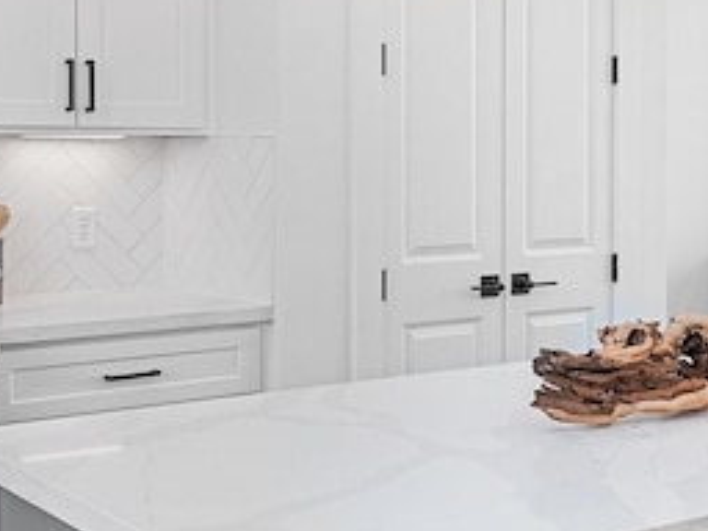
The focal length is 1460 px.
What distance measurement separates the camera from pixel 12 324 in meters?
3.57

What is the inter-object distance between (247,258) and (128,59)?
618mm

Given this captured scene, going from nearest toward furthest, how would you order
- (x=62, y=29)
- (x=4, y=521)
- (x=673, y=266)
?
1. (x=4, y=521)
2. (x=62, y=29)
3. (x=673, y=266)

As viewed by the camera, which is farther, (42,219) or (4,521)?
(42,219)

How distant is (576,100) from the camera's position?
429 cm

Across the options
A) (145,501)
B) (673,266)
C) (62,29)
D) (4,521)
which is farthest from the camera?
(673,266)

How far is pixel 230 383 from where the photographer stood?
3810mm

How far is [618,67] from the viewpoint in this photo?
4.36 m

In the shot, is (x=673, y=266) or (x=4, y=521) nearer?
(x=4, y=521)

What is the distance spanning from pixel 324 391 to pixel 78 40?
160cm

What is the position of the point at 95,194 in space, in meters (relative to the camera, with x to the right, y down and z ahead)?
(-0.74, -0.20, 4.24)

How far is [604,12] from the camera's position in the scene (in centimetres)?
433

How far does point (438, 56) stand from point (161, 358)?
1108 mm

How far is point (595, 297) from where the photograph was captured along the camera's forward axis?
437 centimetres

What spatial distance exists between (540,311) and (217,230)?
0.96 m

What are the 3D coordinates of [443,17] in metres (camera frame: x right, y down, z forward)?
(0.25, -0.68, 3.99)

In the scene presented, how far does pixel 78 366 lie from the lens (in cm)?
362

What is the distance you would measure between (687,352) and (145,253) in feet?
7.33

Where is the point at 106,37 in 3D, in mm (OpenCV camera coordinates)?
(-650, -602, 3860)

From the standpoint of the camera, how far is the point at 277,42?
3735 mm

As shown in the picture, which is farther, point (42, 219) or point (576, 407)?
point (42, 219)

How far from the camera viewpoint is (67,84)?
3.79 m

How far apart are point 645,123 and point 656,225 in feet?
1.05
